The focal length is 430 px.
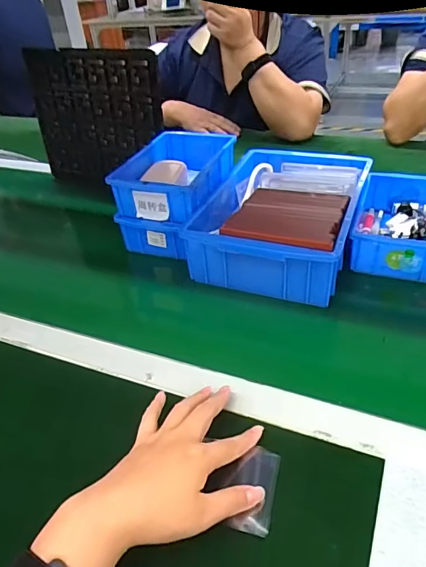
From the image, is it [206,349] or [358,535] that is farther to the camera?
[206,349]

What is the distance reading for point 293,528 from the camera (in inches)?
13.25

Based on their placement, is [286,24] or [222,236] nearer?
[222,236]

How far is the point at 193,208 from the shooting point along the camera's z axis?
0.597 meters

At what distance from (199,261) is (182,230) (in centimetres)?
4.8

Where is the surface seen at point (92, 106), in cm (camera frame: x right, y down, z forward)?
(-22.2, -32.6, 79.5)

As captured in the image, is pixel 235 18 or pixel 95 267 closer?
pixel 235 18

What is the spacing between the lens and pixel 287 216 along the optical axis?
585mm

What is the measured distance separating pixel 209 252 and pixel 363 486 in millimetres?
318

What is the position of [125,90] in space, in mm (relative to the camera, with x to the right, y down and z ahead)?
(-152, -335, 749)

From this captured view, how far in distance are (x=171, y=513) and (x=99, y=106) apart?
0.710 metres

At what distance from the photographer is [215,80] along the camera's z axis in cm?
109.9

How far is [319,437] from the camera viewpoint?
39.7 centimetres

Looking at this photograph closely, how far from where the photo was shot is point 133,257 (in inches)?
26.60

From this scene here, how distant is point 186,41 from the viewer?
42.48 inches

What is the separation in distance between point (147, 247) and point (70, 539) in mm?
434

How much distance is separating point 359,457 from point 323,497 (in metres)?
0.051

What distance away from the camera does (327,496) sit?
0.354 m

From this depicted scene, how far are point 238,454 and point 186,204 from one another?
0.340 m

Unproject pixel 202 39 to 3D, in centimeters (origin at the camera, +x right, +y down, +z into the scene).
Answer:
(-2.7, -60.2, 106.3)

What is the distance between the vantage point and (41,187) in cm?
161.6

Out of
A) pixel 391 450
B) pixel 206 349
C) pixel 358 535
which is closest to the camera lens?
pixel 358 535

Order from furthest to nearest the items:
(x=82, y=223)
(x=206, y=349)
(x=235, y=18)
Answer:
(x=206, y=349) > (x=82, y=223) > (x=235, y=18)
